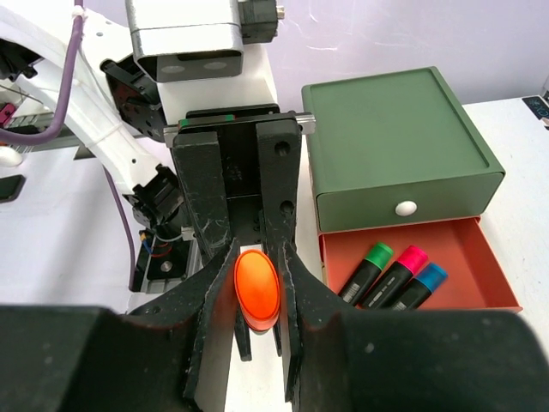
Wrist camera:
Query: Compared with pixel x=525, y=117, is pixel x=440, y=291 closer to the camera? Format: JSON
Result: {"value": true}
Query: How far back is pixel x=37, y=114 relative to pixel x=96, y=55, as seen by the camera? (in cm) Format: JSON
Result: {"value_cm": 70.3}
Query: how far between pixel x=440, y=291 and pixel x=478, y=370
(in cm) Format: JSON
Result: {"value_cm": 43.1}
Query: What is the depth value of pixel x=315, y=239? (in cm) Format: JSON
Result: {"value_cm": 56.4}
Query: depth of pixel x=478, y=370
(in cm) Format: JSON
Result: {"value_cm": 3.1}
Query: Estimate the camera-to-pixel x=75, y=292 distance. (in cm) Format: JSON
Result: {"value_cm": 57.8}
